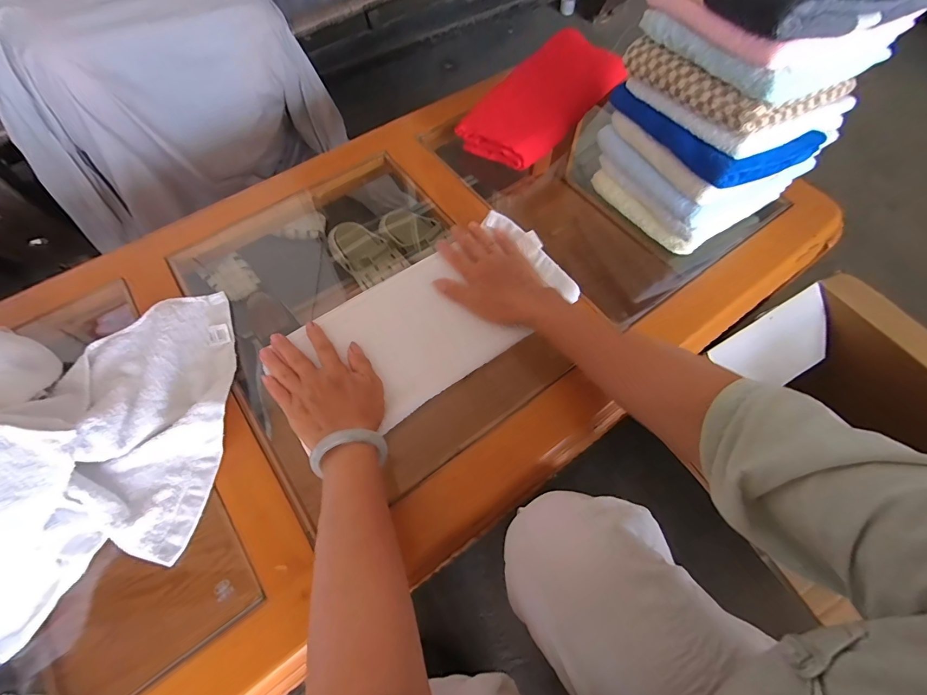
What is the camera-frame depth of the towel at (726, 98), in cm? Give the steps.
Edges: (626, 49), (849, 95)
Physical size across the line of sight ~ 24.5 cm
Size in the image = sqrt((849 - 626)**2 + (95 - 49)**2) = 228 px
Focal length ~ 410 px
Depth = focal length * physical size / size in the image = 410 * 24.5 / 228 = 44.1 cm
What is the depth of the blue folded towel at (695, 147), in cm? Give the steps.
Edges: (609, 100), (818, 150)
Physical size across the line of sight ~ 24.9 cm
Size in the image = sqrt((818 - 609)**2 + (150 - 100)**2) = 215 px
Depth = focal length * physical size / size in the image = 410 * 24.9 / 215 = 47.5 cm
